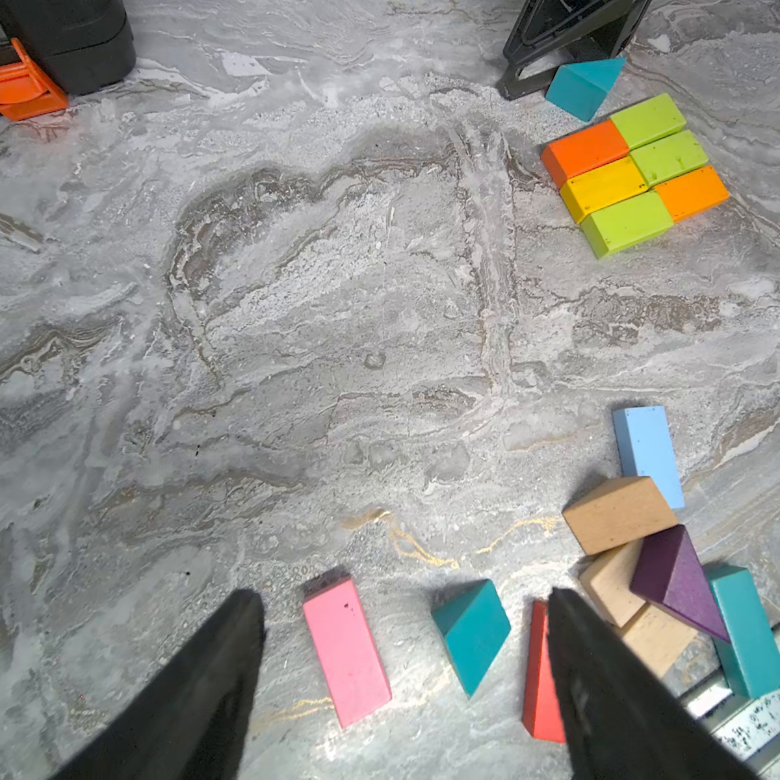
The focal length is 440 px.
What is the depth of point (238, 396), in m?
0.27
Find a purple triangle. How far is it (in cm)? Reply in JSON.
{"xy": [670, 582], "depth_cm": 23.0}
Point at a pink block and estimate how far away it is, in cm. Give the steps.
Location: (347, 650)
Opposite edges: (318, 655), (372, 636)
Size in the image = √((372 - 318)² + (655 - 636)²) = 57 px
Actual size ≈ 3.0 cm
Depth = focal length · actual size / size in the image = 440 · 3.0 / 57 = 23.2 cm
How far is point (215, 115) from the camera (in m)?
0.31
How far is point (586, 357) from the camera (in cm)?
30.3
